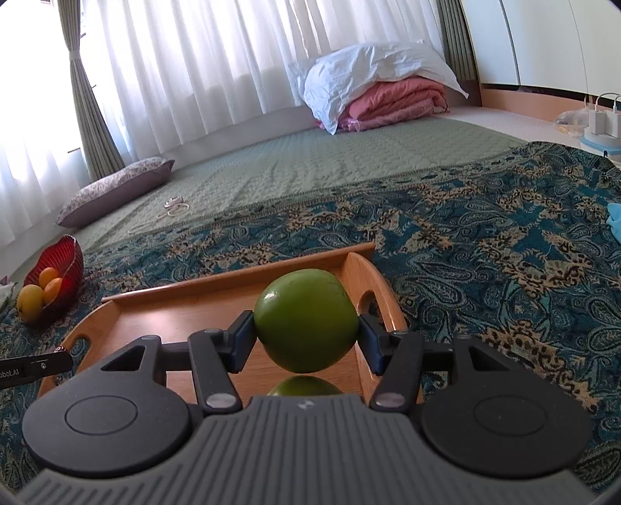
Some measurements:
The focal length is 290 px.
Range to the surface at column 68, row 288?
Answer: 39.1 centimeters
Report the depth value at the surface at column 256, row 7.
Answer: 115.6 centimeters
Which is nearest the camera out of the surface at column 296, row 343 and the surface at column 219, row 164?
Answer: the surface at column 296, row 343
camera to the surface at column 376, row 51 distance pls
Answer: 107.4 centimeters
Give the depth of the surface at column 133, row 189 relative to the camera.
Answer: 117.7 centimeters
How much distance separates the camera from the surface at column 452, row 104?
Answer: 126.4 centimeters
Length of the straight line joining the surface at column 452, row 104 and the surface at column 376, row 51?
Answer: 51.3 centimeters
